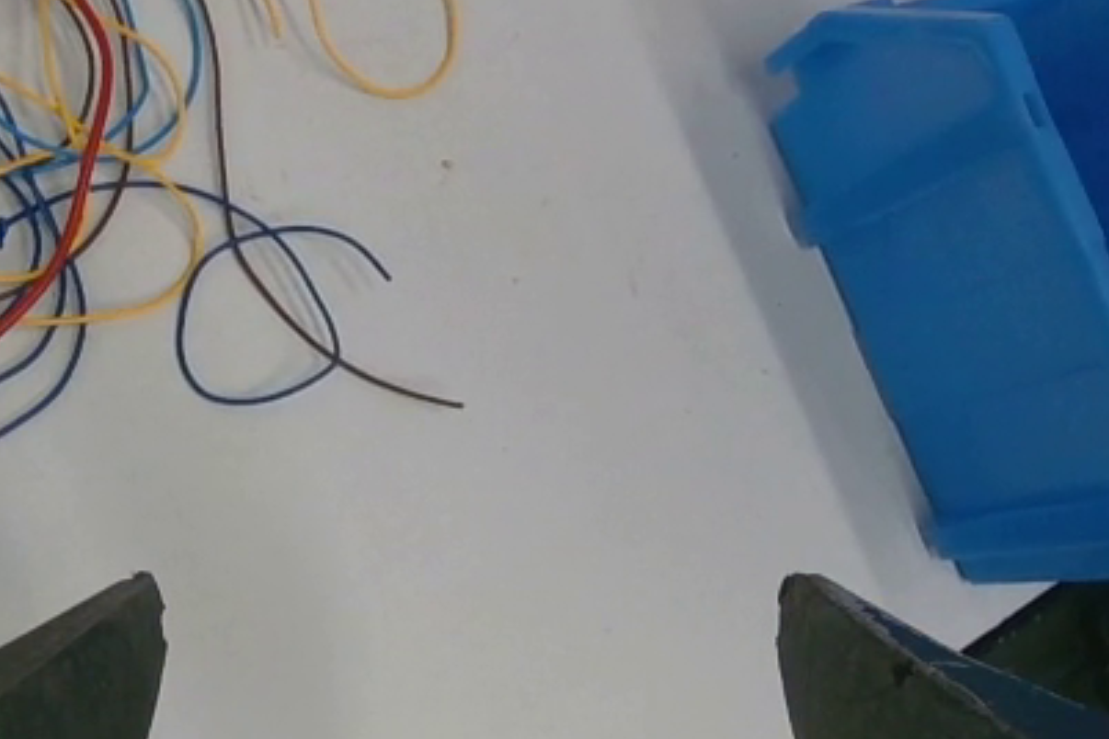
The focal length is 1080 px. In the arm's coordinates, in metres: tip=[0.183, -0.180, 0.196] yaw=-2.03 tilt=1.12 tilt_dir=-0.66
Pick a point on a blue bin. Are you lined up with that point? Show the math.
Blue bin: at (1011, 147)
Going straight down, the gripper lands at: (225, 644)
Gap right in the picture ≈ 0.221 m
Gap up in the picture ≈ 0.154 m
Picture right, in the arm's axes = (cos(yaw), sin(yaw)) = (cos(-2.03), sin(-2.03)) = (-0.443, -0.896)
Picture up, in the arm's axes = (-sin(yaw), cos(yaw)) = (0.896, -0.443)
Move = gap right × picture right + gap up × picture up = 0.221 × (-0.443, -0.896) + 0.154 × (0.896, -0.443) = (0.040, -0.266) m
New position = tip + move = (0.183, -0.180) + (0.040, -0.266) = (0.223, -0.446) m
Distance to move = √(0.040² + (-0.266)²) = 0.269 m
Lined up (within 0.02 m)? 0.269 ≥ 0.02, so no
